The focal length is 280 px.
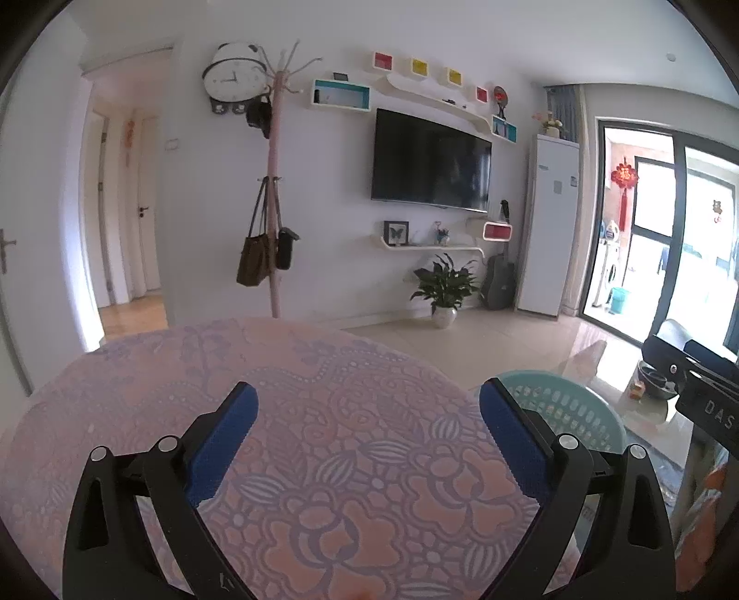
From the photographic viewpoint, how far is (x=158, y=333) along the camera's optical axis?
13.11 inches

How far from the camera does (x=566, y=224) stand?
6.757 ft

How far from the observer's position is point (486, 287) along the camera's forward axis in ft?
8.048

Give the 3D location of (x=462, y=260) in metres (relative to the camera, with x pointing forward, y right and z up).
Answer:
(2.266, 0.779, 0.379)

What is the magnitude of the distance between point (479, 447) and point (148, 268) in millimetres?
3395

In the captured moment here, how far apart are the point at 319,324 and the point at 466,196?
1.489 m

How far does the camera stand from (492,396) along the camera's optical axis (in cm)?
9.7

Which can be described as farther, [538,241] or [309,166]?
[538,241]

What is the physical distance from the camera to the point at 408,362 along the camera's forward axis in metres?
0.322

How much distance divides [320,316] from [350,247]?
0.504 meters

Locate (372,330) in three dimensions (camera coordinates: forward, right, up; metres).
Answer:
(2.014, 0.024, -0.175)

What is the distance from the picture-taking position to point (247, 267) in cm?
129.9

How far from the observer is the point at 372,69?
140.2 cm

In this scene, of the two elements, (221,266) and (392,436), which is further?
(221,266)

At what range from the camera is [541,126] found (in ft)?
6.671

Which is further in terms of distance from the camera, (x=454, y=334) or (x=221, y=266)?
(x=454, y=334)

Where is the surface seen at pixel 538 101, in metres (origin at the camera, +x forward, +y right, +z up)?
(2.048, 1.826, 2.204)

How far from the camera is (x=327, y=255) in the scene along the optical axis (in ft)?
5.859

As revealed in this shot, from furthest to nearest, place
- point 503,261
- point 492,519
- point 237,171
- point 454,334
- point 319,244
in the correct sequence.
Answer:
point 503,261
point 454,334
point 319,244
point 237,171
point 492,519

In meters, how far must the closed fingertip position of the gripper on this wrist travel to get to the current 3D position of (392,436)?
0.120

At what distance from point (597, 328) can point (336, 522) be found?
3.146 meters

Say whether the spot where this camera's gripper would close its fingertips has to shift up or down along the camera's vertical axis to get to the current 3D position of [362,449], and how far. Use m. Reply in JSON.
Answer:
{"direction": "down", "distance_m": 0.080}

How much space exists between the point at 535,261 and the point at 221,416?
9.067 ft

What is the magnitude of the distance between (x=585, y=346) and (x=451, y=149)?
1.944 m

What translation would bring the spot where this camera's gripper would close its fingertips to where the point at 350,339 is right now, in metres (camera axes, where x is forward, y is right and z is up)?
(0.231, -0.024, -0.008)

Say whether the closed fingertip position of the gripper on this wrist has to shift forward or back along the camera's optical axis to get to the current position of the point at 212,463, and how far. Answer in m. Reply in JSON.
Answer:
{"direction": "back", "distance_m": 0.063}

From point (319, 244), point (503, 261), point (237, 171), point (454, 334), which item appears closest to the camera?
point (237, 171)
